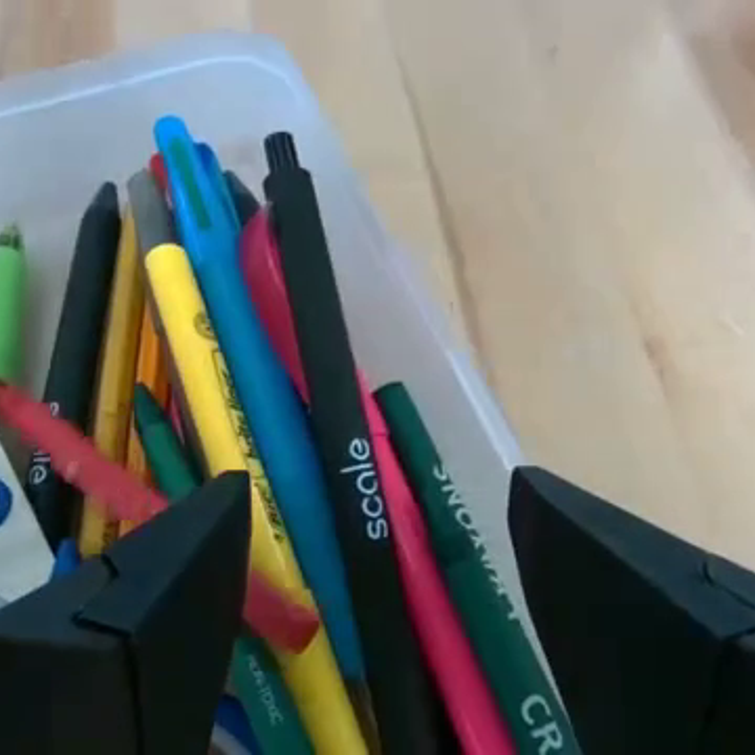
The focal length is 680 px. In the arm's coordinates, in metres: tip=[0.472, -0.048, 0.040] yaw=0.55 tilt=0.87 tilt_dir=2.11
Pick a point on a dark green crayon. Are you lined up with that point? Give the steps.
Dark green crayon: pixel (460, 558)
Where the gripper would land if it went straight down: (381, 517)
Error right in the picture ≈ 0.015 m
Error up in the picture ≈ -0.004 m
Picture right, in the arm's axes = (cos(yaw), sin(yaw)) = (cos(0.55), sin(0.55)) = (0.853, 0.523)
Picture up, in the arm's axes = (-sin(yaw), cos(yaw)) = (-0.523, 0.853)
Move = error right × picture right + error up × picture up = 0.015 × (0.853, 0.523) + (-0.004) × (-0.523, 0.853) = (0.015, 0.004) m
Goal = tip + move = (0.472, -0.048) + (0.015, 0.004) = (0.487, -0.044) m
Distance to move = √(0.015² + 0.004²) = 0.016 m
Lined up (within 0.02 m)? 0.016 < 0.02, so yes
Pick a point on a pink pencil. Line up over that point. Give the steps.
Pink pencil: pixel (456, 680)
Where the gripper would land if it went straight down: (381, 517)
Error right in the picture ≈ 0.012 m
Error up in the picture ≈ -0.024 m
Picture right, in the arm's axes = (cos(yaw), sin(yaw)) = (cos(0.55), sin(0.55)) = (0.853, 0.523)
Picture up, in the arm's axes = (-sin(yaw), cos(yaw)) = (-0.523, 0.853)
Move = error right × picture right + error up × picture up = 0.012 × (0.853, 0.523) + (-0.024) × (-0.523, 0.853) = (0.023, -0.014) m
Goal = tip + move = (0.472, -0.048) + (0.023, -0.014) = (0.495, -0.062) m
Distance to move = √(0.023² + (-0.014)²) = 0.027 m
Already lined up (within 0.02 m)? 0.027 ≥ 0.02, so no
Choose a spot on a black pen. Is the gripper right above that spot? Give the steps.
Black pen: pixel (410, 712)
Where the gripper would land if it went straight down: (381, 517)
Error right in the picture ≈ 0.003 m
Error up in the picture ≈ -0.029 m
Picture right, in the arm's axes = (cos(yaw), sin(yaw)) = (cos(0.55), sin(0.55)) = (0.853, 0.523)
Picture up, in the arm's axes = (-sin(yaw), cos(yaw)) = (-0.523, 0.853)
Move = error right × picture right + error up × picture up = 0.003 × (0.853, 0.523) + (-0.029) × (-0.523, 0.853) = (0.018, -0.023) m
Goal = tip + move = (0.472, -0.048) + (0.018, -0.023) = (0.490, -0.071) m
Distance to move = √(0.018² + (-0.023)²) = 0.029 m
Lined up (within 0.02 m)? 0.029 ≥ 0.02, so no
